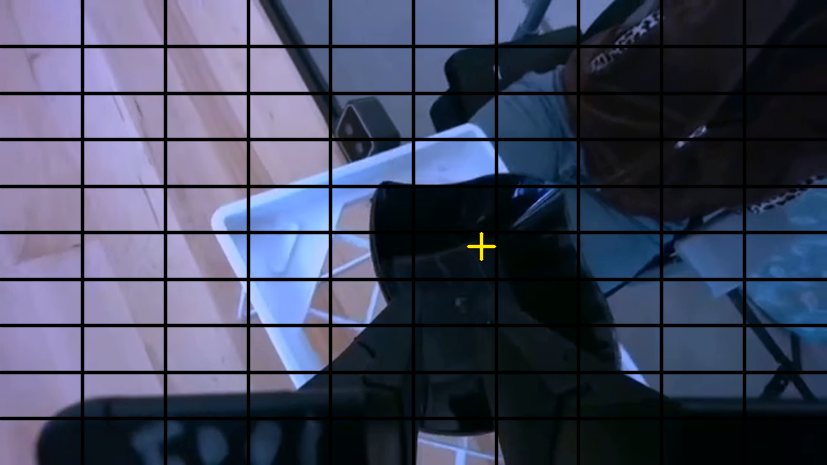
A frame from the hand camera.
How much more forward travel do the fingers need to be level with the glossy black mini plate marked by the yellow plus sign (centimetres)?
about 7.8 cm
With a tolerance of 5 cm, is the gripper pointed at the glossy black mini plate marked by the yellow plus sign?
yes
